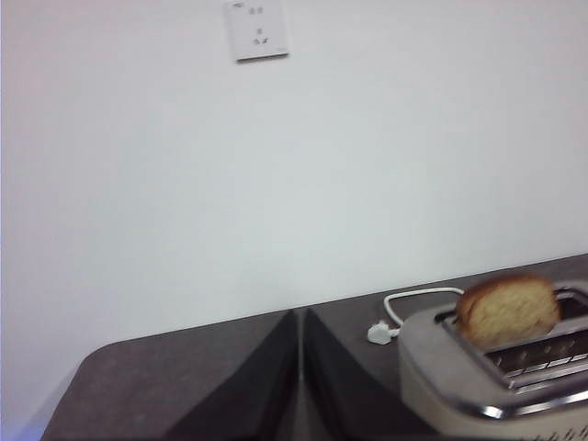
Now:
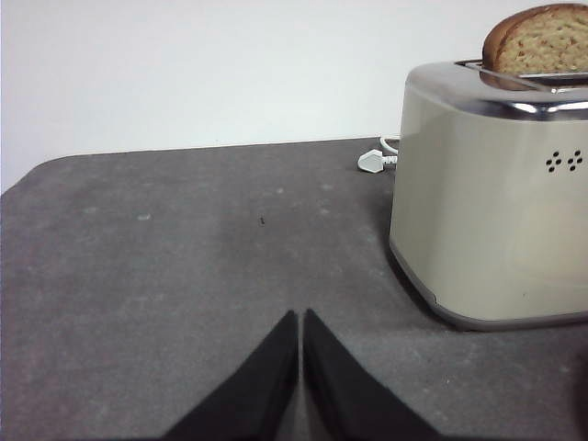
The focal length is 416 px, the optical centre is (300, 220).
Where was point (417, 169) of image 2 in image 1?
hidden
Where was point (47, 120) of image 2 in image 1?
[92, 317]
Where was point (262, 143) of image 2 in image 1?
[279, 309]
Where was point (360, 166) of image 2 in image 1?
[370, 339]
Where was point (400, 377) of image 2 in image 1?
out of view
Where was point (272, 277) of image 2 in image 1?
out of view
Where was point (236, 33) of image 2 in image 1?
[251, 227]
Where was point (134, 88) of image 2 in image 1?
[167, 281]
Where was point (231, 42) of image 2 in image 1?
[246, 234]
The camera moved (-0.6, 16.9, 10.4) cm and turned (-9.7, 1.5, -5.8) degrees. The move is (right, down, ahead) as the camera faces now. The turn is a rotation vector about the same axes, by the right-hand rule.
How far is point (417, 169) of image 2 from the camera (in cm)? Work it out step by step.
Same point in image 1: hidden, so can't triangulate
Estimated depth ~ 32.3 cm
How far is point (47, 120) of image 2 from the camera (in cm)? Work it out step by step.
Same point in image 1: (92, 317)
Lens distortion: small
Corrected for the turn = (92, 317) rotated by (9.7, -1.5, 5.8) degrees = (77, 224)
Shift in y = 224 - 120 = 104 px
Pixels from centre = 224 - 220 = 4 px
Depth = (focal length * move down - pixels from centre * move ahead) / shift = (416 * 16.9 - 4 * 10.4) / 104 = (7030.4 - 41.6) / 104 = 6988.8 / 104 = 67.2 cm
